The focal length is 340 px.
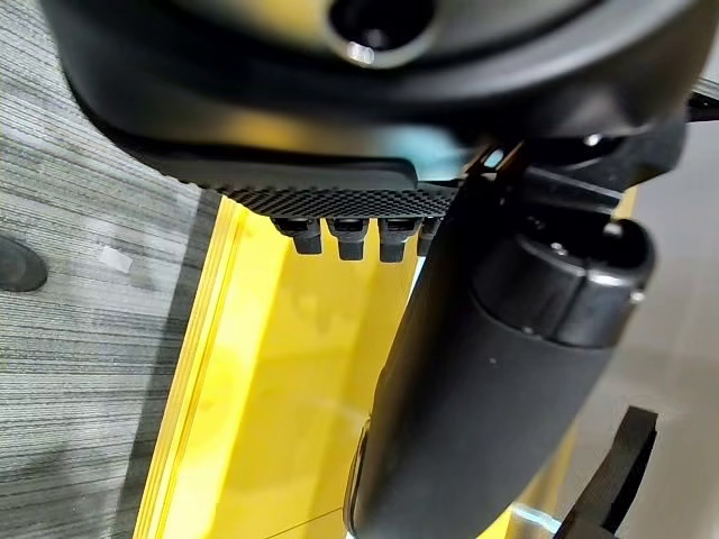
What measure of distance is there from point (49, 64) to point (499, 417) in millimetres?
674

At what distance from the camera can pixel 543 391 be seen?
0.254 ft

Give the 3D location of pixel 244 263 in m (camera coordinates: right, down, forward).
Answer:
(-0.207, -0.030, 0.530)

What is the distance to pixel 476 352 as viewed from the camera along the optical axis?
3.09 inches

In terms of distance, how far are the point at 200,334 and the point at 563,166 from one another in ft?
1.897

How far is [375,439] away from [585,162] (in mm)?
96

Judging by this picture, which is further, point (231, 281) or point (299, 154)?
point (231, 281)

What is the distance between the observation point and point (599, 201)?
6.5 cm

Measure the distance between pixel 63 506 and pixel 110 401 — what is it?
17.3cm

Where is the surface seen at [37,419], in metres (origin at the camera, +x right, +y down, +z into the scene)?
(-0.491, 0.199, 0.480)

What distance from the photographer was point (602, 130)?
2.15 inches

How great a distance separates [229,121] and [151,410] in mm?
687

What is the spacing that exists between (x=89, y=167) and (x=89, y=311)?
21.1cm

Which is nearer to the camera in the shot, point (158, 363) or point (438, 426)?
point (438, 426)

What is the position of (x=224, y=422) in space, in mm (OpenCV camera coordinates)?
(-246, 226, 544)

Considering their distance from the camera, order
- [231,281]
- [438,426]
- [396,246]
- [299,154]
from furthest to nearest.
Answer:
[231,281] > [396,246] > [438,426] > [299,154]

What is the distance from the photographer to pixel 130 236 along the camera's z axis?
528 millimetres

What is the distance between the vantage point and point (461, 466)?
96mm

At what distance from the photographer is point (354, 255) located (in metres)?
0.197

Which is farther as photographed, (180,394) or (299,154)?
(180,394)

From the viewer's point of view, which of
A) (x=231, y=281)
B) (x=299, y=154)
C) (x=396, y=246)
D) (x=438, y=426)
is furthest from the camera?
(x=231, y=281)

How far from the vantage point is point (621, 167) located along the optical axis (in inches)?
2.40

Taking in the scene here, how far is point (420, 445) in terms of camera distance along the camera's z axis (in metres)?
0.098
